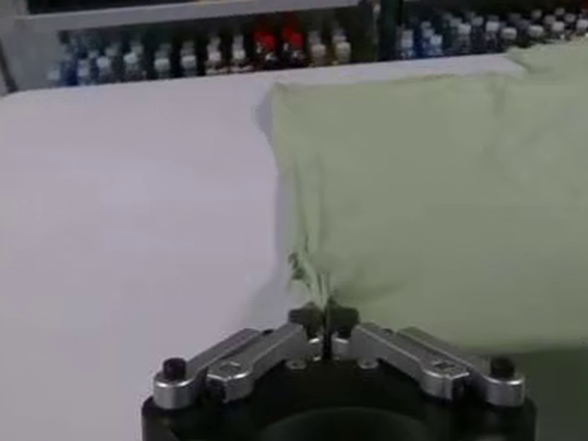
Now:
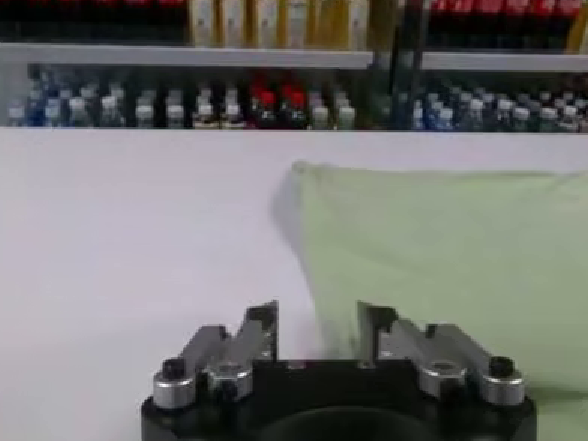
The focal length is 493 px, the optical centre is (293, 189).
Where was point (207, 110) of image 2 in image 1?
[217, 57]
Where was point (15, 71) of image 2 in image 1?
[48, 38]
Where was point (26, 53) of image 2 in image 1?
[55, 21]
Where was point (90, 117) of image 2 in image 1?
[116, 73]
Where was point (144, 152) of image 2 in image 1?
[151, 96]
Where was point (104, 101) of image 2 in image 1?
[126, 57]
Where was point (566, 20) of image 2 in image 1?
out of view
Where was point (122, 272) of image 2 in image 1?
[138, 173]
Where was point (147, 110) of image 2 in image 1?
[164, 62]
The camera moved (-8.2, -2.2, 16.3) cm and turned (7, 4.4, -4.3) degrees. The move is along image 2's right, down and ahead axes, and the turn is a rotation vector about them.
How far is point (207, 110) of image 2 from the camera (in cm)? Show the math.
Same point in image 1: (217, 57)
Lens distortion: small
With the camera's turn undone = (217, 57) rotated by (-7, -4.4, 4.3) degrees = (188, 112)
Disparity in x = 188 - 207 = -19 px
Pixels from centre = 188 - 293 = -105 px
Depth = (focal length × move right - pixels from centre × move ahead) / disparity = (493 × (-8.2) - (-105) × 16.3) / (-19) = (-4042.6 - (-1711.5)) / (-19) = -2331.1 / (-19) = 122.7 cm
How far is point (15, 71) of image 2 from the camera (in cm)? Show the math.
Same point in image 1: (48, 38)
Lens distortion: small
With the camera's turn undone = (48, 38) rotated by (-7, -4.4, 4.3) degrees = (18, 78)
Disparity in y = 78 - 71 = 7 px, too small to triangulate
Depth ≈ 122.0 cm
